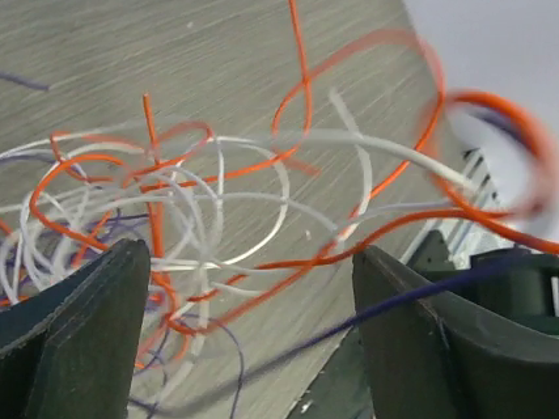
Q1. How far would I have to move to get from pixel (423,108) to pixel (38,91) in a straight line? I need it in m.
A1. My estimate is 0.482 metres.

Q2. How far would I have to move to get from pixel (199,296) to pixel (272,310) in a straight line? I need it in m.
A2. My estimate is 0.075 metres.

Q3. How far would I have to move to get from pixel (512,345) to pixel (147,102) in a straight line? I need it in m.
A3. My estimate is 0.300 metres.

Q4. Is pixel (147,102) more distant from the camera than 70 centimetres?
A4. no

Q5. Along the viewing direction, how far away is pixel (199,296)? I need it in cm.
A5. 34.3 centimetres or so.

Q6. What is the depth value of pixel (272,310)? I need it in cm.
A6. About 39.6 centimetres from the camera.

